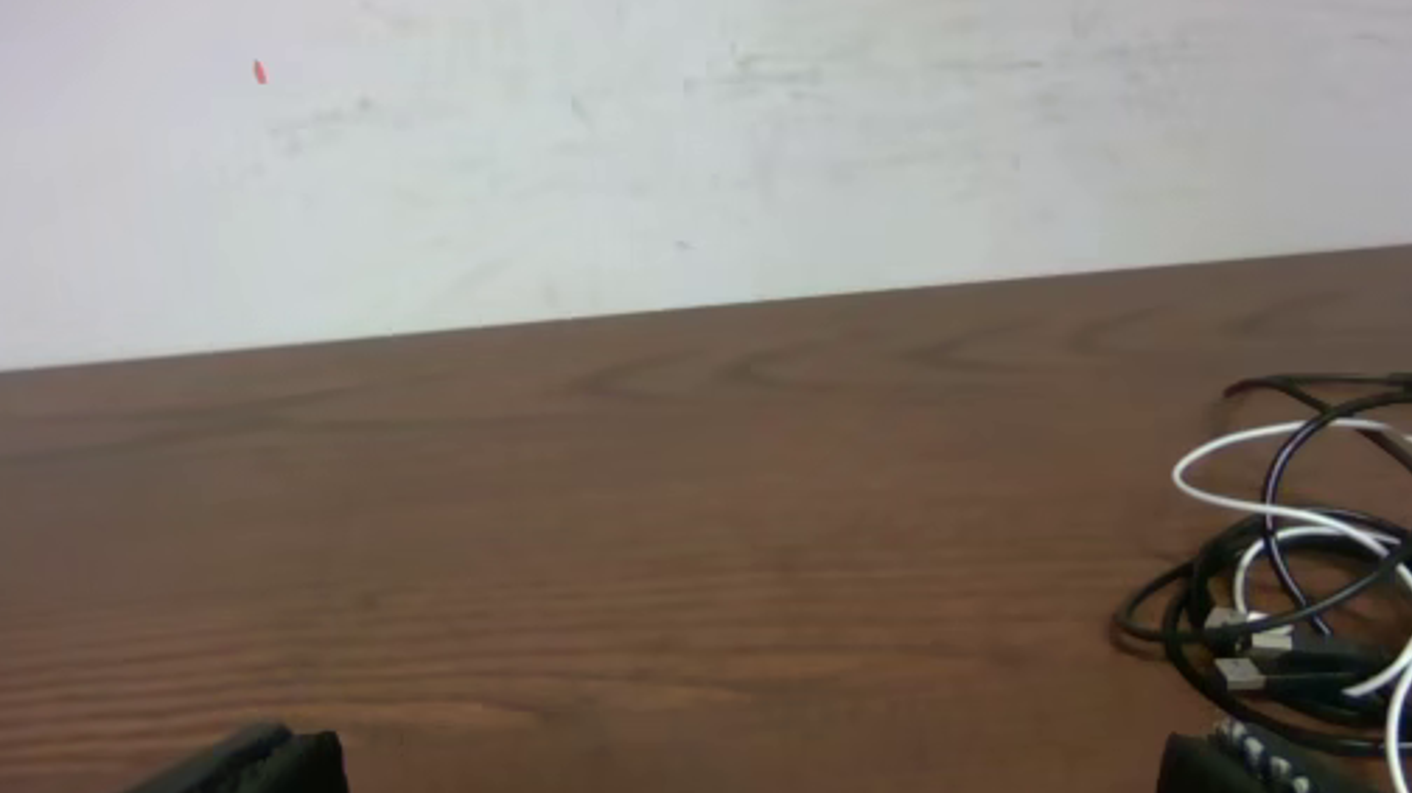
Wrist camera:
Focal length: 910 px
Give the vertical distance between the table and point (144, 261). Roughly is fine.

Point (144, 261) is 6 cm above the table.

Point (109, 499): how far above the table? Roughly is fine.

Point (109, 499) is 0 cm above the table.

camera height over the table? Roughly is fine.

The camera is 24 cm above the table.

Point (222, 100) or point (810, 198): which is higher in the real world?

The one that's higher is point (222, 100).

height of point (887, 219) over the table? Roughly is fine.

Relative to the table, the height of point (887, 219) is 5 cm.

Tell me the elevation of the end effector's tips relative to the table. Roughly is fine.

The tool tip's height over the table is 16 cm.

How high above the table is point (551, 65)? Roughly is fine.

Measured up from the table, point (551, 65) is at 16 cm.

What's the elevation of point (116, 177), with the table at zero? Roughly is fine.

Relative to the table, the height of point (116, 177) is 12 cm.

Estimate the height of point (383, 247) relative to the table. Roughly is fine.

Measured up from the table, point (383, 247) is at 6 cm.

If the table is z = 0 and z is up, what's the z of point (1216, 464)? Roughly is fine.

Relative to the table, the height of point (1216, 464) is 0 cm.

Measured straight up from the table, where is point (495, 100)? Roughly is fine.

Point (495, 100) is 14 cm above the table.

